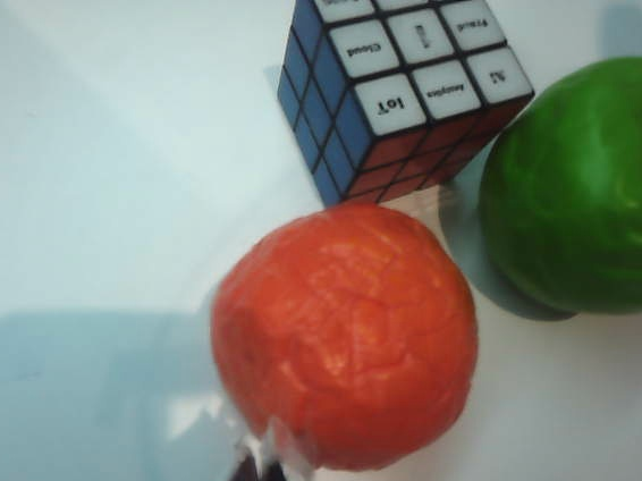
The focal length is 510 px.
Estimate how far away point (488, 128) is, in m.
0.167
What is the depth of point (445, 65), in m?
0.153
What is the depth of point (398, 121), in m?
0.145
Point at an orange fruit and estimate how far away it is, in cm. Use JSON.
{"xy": [345, 334], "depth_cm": 11.2}
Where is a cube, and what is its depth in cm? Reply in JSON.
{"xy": [400, 86], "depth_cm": 14.8}
